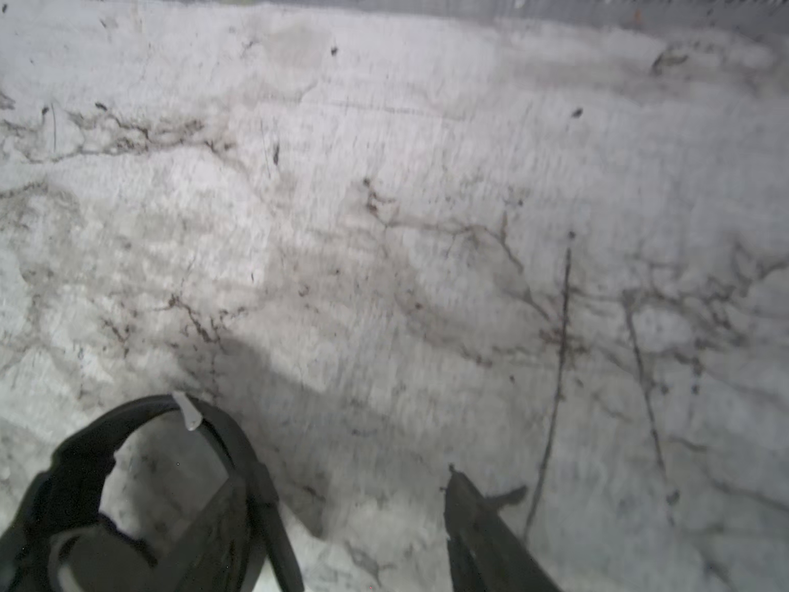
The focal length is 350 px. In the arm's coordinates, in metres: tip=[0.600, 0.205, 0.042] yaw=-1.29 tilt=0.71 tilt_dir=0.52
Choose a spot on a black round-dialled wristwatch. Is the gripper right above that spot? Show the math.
Black round-dialled wristwatch: pixel (67, 568)
Spot straight below the gripper: (360, 480)
Offset right in the picture ≈ -0.075 m
Offset up in the picture ≈ -0.017 m
Picture right, in the arm's axes = (cos(yaw), sin(yaw)) = (cos(-1.29), sin(-1.29)) = (0.277, -0.961)
Picture up, in the arm's axes = (-sin(yaw), cos(yaw)) = (0.961, 0.277)
Move = offset right × picture right + offset up × picture up = -0.075 × (0.277, -0.961) + (-0.017) × (0.961, 0.277) = (-0.037, 0.067) m
Target = tip + move = (0.600, 0.205) + (-0.037, 0.067) = (0.563, 0.272) m
Length of the move = √((-0.037)² + 0.067²) = 0.077 m
Lined up (within 0.02 m)? 0.077 ≥ 0.02, so no
